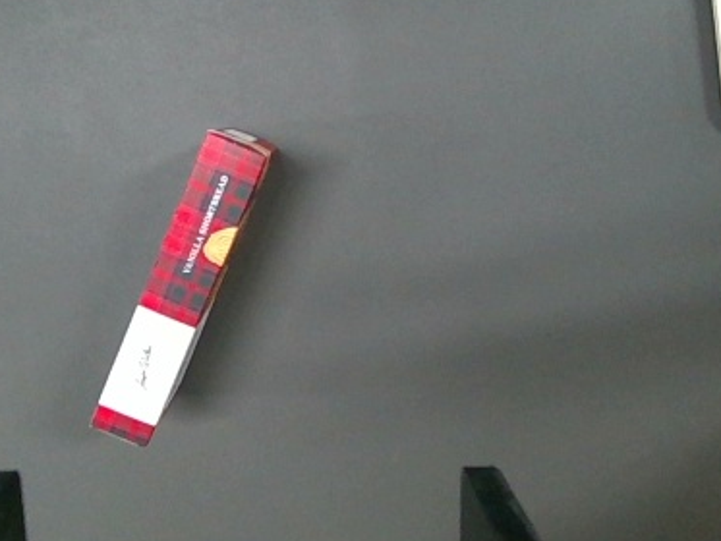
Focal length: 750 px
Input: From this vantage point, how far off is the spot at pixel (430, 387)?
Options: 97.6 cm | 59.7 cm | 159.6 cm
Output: 59.7 cm
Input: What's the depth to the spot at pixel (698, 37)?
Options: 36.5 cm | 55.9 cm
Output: 55.9 cm
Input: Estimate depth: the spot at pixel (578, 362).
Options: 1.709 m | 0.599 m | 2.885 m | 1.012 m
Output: 0.599 m
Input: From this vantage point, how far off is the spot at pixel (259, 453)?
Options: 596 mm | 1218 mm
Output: 596 mm
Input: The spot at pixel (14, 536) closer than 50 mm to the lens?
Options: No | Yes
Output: No
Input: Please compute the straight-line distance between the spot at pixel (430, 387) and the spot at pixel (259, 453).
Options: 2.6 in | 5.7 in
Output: 5.7 in
